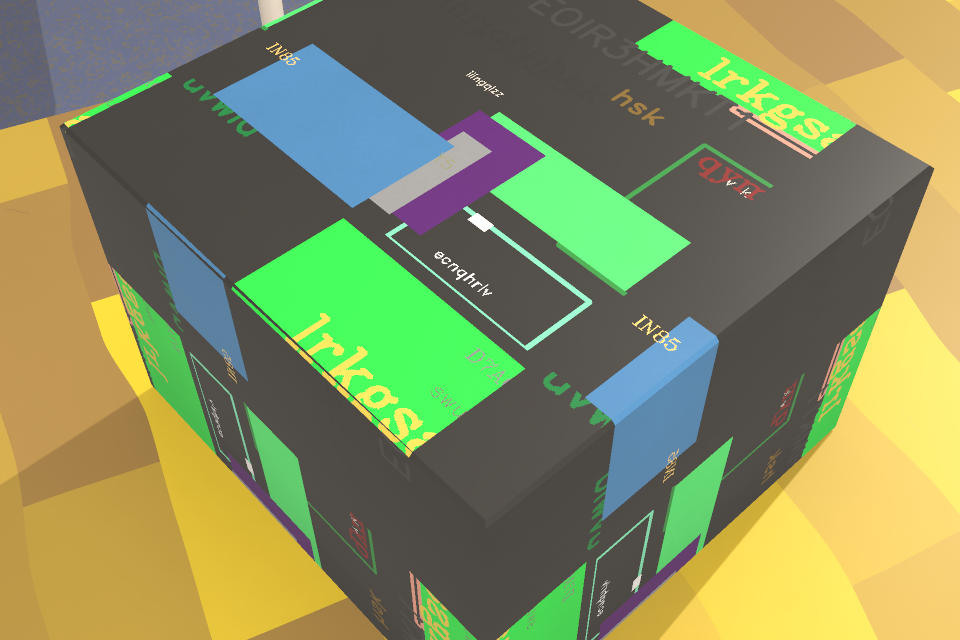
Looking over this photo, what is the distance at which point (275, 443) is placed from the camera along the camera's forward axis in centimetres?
23.3

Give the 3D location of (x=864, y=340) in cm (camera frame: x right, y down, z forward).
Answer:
(8.5, 0.5, 25.7)

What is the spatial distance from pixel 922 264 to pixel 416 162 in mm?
168

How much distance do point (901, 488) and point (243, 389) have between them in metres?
0.155

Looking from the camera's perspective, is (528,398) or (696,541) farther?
(696,541)

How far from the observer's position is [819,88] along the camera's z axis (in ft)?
1.223

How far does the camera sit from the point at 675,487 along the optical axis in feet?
0.730

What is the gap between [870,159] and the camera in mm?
222

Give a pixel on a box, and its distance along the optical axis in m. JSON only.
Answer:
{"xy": [495, 291], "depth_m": 0.200}

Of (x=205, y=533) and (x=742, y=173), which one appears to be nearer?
(x=742, y=173)

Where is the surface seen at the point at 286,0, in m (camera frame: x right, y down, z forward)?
(-0.281, -0.465, 1.690)

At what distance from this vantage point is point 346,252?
207mm

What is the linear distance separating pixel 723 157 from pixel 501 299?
0.185 ft

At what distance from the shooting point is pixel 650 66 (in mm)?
241

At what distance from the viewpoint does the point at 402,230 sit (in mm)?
210

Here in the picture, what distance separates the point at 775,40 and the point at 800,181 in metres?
0.189

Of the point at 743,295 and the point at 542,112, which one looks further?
the point at 542,112

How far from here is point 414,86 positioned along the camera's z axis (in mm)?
238
